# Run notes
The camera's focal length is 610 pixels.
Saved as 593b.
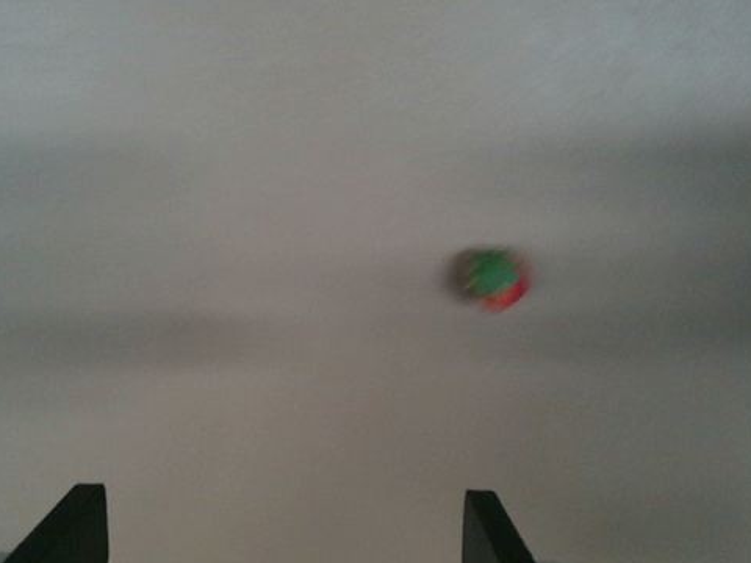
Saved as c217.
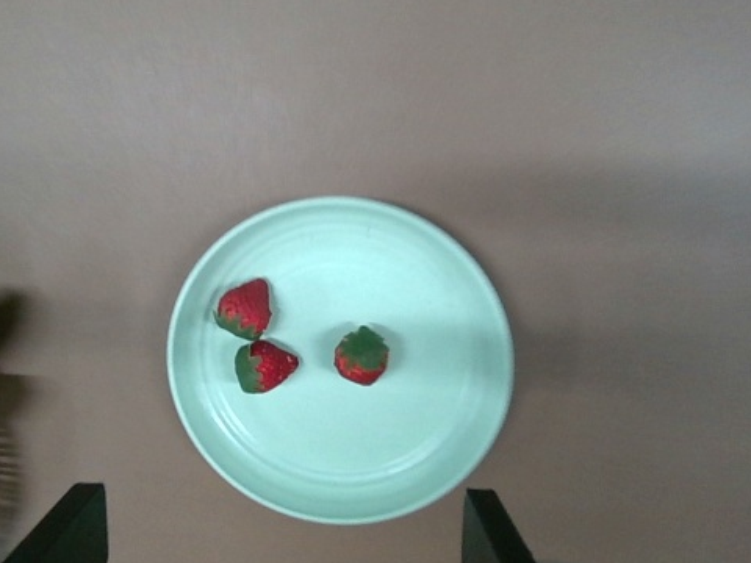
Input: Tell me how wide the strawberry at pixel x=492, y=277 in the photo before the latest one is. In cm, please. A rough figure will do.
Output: 4 centimetres
